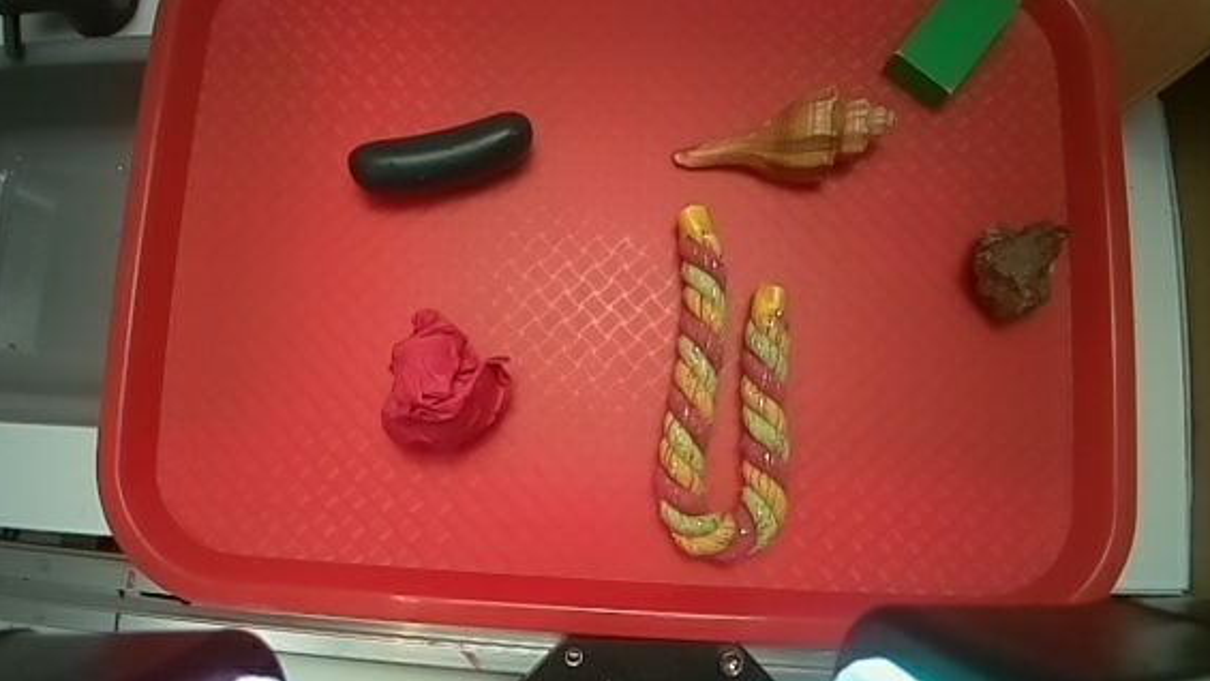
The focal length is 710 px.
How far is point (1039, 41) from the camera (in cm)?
29.3
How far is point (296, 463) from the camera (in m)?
0.284
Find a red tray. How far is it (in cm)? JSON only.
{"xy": [600, 579], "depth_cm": 27.6}
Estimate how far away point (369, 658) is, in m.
0.279
